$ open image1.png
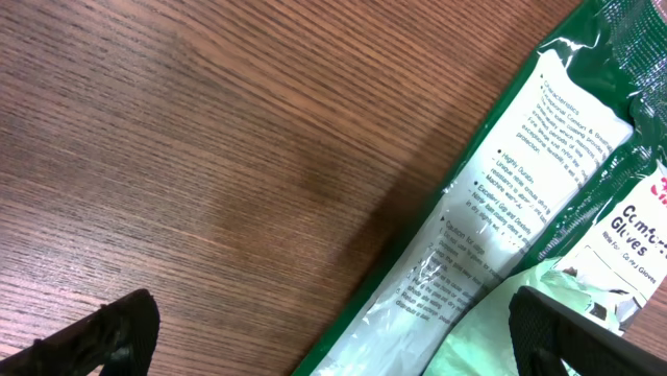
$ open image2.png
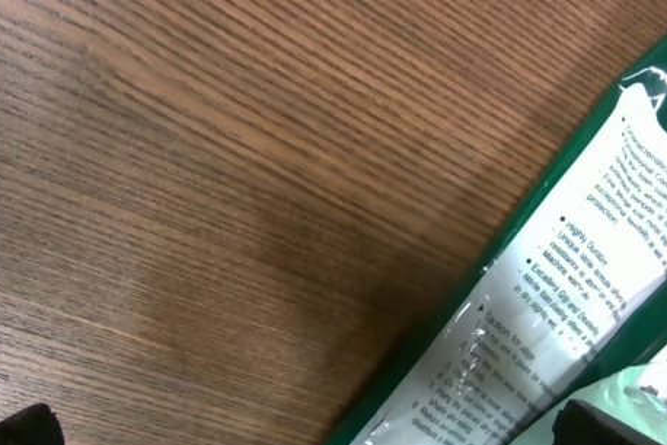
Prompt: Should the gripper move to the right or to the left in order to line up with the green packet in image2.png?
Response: right

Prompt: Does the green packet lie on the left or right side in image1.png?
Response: right

